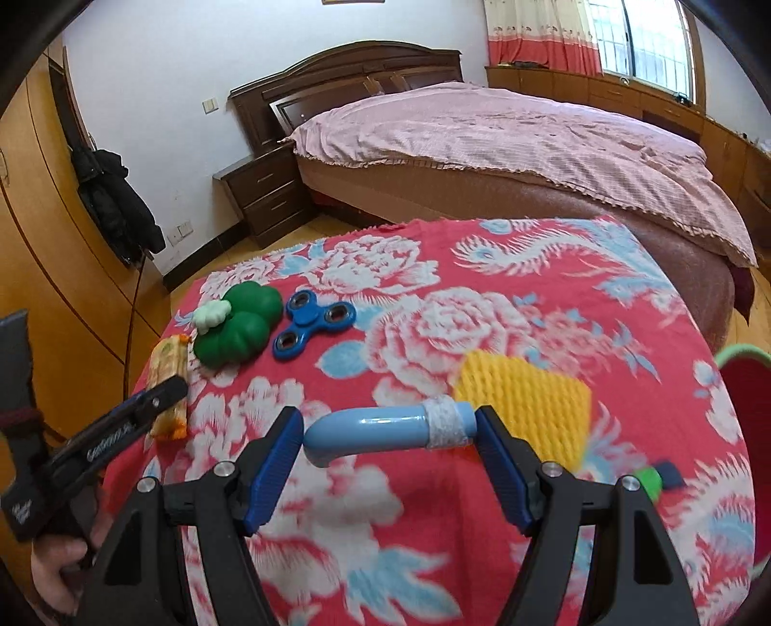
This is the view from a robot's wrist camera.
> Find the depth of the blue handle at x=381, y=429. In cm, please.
10.8 cm, roughly.
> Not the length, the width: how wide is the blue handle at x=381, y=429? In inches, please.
0.7 in wide.
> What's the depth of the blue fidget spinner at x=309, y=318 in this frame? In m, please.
0.231 m from the camera.
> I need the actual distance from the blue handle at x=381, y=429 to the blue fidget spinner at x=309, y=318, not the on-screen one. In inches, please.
My estimate is 5.7 in.
